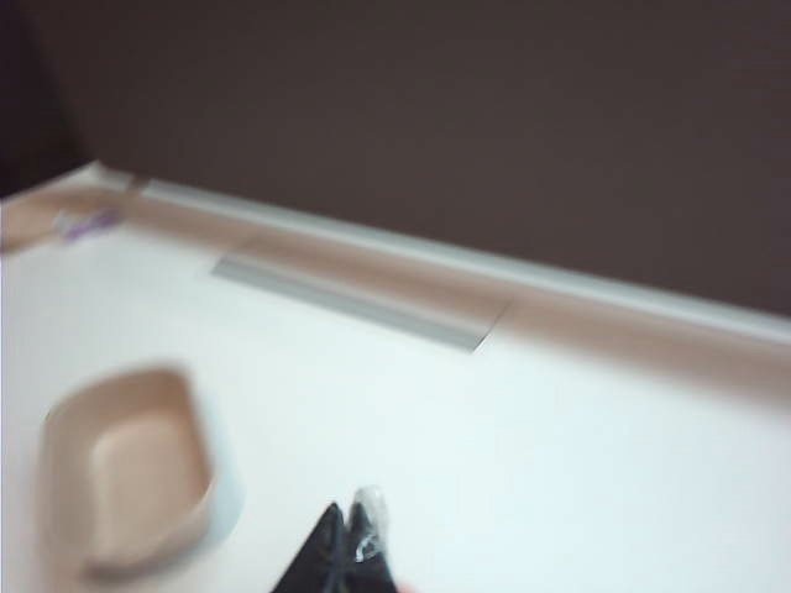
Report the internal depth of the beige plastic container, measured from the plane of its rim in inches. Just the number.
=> 1.6
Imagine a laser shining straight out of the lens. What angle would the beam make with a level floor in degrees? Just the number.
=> 33
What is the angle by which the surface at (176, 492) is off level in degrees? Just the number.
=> 2
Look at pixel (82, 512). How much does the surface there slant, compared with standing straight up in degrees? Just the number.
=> 29
